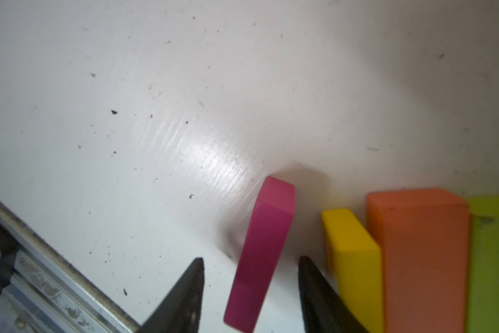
Operator: Guess how far the yellow block at (x=351, y=260) is from the lens.
Robot: Looks like 6.8 centimetres.
Operator: what's the forward distance to the metal rail at (x=36, y=273) from the fingertips along the gripper's axis
Robot: I'd say 3.3 centimetres.
Operator: Is the magenta block at (x=266, y=244) less than 1.3 centimetres away from the gripper tips or not? Yes or no?
Robot: No
Operator: Which way in the onboard image, up or down, gets the tool pointing at the metal rail at (x=36, y=273)?
Robot: Go down to aim at the metal rail at (x=36, y=273).
Operator: Needed: the hand-frame displacement taking the fingertips to the orange block at (x=420, y=253).
Robot: You'd move 6.7 centimetres right, 2.5 centimetres up and 1.1 centimetres back.
Operator: Where is the metal rail at (x=36, y=273) left-right relative to the gripper fingers, and how far?
Robot: 17.3 centimetres left, roughly.
Operator: My camera shows the yellow block at (x=351, y=260); should I move up or down in this frame to point straight at it?
Robot: Up in the wrist-cam view.
